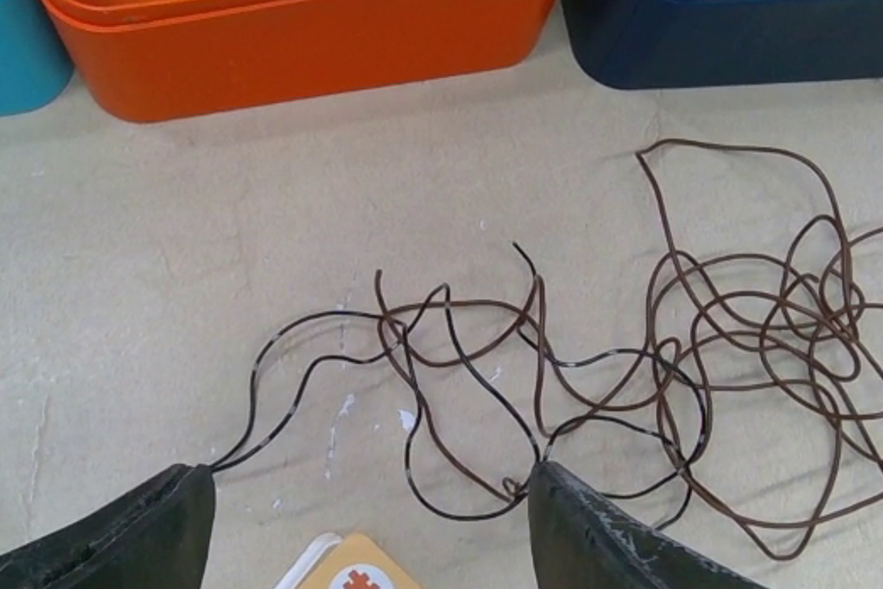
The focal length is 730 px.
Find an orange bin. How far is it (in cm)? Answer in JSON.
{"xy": [203, 29], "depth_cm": 23.6}
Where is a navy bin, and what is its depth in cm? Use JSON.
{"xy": [672, 29], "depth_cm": 26.7}
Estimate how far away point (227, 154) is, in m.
0.276
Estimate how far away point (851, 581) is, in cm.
26.3
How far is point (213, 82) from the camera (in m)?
0.262
